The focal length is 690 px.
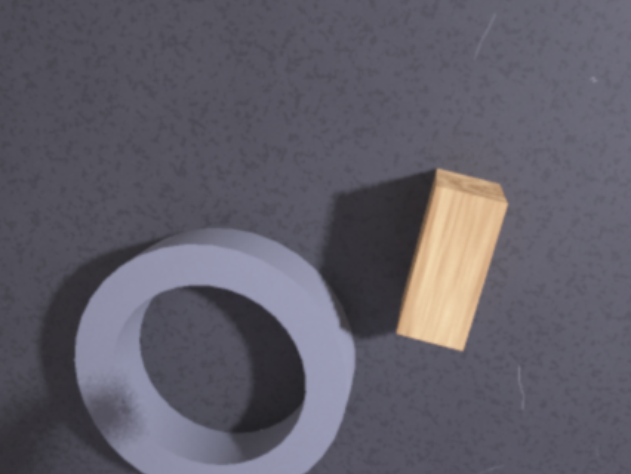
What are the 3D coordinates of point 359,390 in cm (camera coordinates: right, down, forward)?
(1.8, 6.4, 28.3)

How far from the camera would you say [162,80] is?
26.4cm

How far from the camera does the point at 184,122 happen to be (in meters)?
0.267

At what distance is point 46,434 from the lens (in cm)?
31.6

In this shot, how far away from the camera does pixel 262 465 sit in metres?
0.272

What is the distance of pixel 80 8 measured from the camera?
0.263 meters

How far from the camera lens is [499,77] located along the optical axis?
24.2cm

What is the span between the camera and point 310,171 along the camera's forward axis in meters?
0.263

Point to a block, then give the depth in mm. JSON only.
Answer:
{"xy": [451, 258], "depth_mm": 227}

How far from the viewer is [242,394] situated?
0.293 meters

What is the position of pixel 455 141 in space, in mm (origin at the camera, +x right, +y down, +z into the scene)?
(51, -35, 250)
